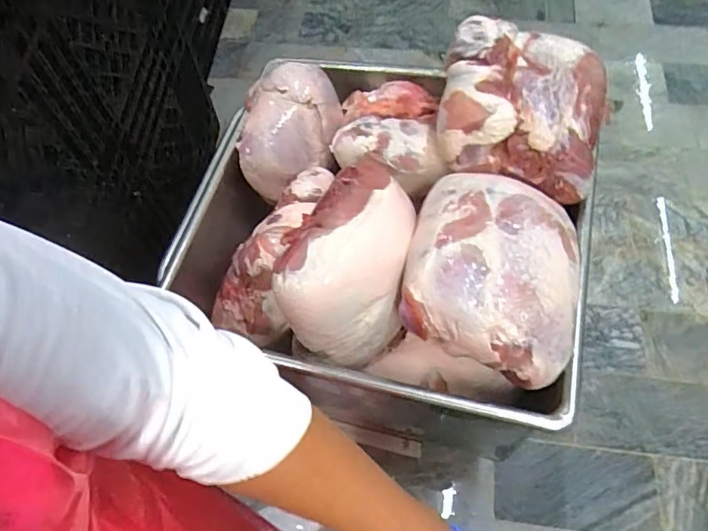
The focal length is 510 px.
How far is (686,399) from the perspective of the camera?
1305mm

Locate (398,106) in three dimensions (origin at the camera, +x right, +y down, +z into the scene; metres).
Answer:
(0.086, -0.309, 0.994)

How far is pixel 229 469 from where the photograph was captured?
13.49 inches

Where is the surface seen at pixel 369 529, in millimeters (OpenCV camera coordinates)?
(11, 200, 388)

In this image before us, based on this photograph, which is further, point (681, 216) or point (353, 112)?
point (681, 216)

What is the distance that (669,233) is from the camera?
4.793 ft

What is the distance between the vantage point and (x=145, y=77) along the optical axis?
1280 mm

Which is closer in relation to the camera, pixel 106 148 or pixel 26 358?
pixel 26 358

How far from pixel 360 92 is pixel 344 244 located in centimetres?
41.1

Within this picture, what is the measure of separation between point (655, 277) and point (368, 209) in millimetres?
1099

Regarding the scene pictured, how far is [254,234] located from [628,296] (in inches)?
42.57

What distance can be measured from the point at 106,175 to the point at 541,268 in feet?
2.976

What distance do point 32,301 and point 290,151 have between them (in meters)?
0.754

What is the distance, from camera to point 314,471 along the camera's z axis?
0.367m

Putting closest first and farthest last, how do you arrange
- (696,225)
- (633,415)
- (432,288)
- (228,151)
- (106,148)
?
(432,288)
(228,151)
(106,148)
(633,415)
(696,225)

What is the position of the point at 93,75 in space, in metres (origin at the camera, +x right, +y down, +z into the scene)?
(-0.539, -0.394, 1.054)

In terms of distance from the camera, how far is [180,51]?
1.731 metres

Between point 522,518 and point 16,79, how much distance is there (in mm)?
1382

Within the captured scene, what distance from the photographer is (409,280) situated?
0.710 m

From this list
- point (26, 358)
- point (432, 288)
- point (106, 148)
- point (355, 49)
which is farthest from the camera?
point (355, 49)

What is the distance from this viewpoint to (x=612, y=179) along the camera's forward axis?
5.050 ft

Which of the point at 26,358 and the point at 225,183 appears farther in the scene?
the point at 225,183

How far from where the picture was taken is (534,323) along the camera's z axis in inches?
26.17
